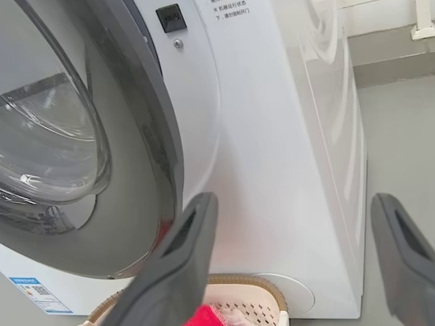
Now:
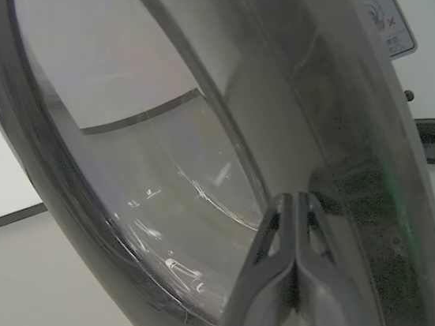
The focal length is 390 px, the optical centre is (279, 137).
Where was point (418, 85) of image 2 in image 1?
out of view
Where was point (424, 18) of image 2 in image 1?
out of view
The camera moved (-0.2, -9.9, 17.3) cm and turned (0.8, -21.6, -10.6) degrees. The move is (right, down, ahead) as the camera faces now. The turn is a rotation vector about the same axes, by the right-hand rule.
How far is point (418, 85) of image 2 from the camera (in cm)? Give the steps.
Match in image 1: out of view, so can't triangulate
Estimated depth: about 15.0 cm
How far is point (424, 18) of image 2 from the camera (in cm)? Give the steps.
Match in image 1: out of view, so can't triangulate
Estimated depth: about 13.6 cm
